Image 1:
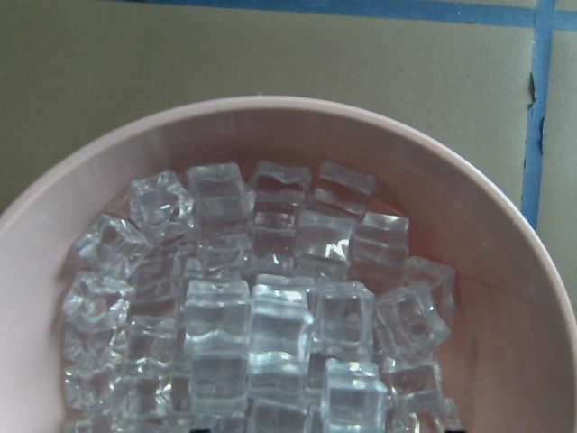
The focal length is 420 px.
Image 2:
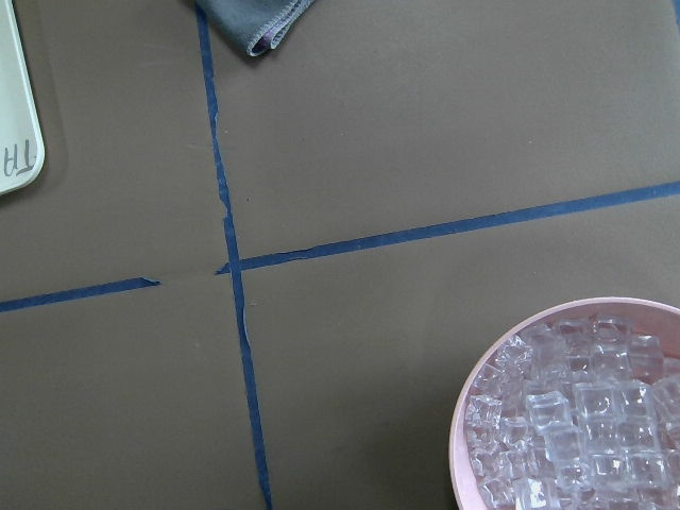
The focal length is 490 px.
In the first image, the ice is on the left.
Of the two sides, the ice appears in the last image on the right.
